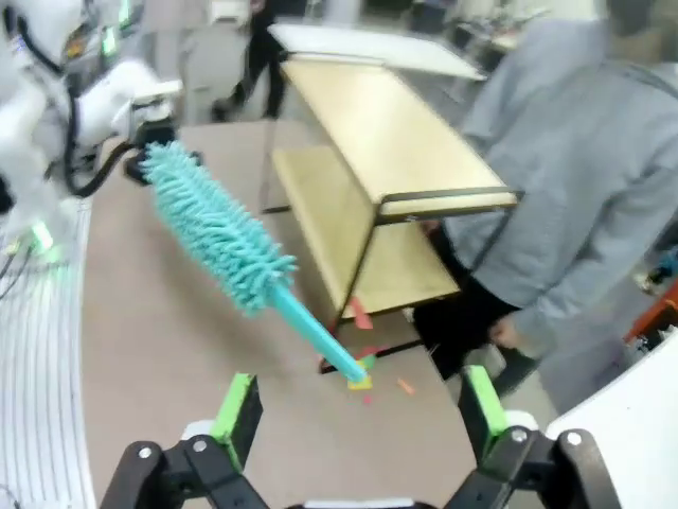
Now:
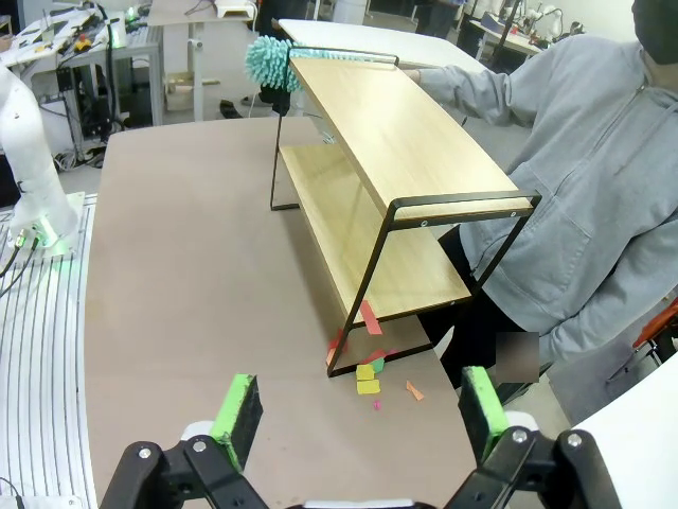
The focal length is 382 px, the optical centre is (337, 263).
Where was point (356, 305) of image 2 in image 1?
[345, 301]
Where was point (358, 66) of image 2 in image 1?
[347, 69]
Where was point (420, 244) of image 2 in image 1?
[406, 239]
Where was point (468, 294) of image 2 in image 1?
[456, 289]
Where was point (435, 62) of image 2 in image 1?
[424, 63]
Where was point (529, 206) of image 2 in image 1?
[513, 201]
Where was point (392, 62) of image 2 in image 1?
[381, 64]
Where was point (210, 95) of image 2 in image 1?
[201, 101]
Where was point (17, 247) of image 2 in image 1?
[11, 254]
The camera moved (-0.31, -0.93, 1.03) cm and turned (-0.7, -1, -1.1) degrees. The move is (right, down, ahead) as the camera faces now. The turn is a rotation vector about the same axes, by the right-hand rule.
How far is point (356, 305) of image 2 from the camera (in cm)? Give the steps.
In image 1: (345, 301)
Lens distortion: small
Without the rotation = (345, 301) rotated by (0.7, 1, 1.1) degrees = (351, 297)
Shift in y = 297 - 305 = -8 px, too small to triangulate
Depth: about 44.7 cm
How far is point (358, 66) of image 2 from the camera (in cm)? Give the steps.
In image 1: (347, 69)
Lens distortion: too large to triangulate
Depth: about 59.1 cm
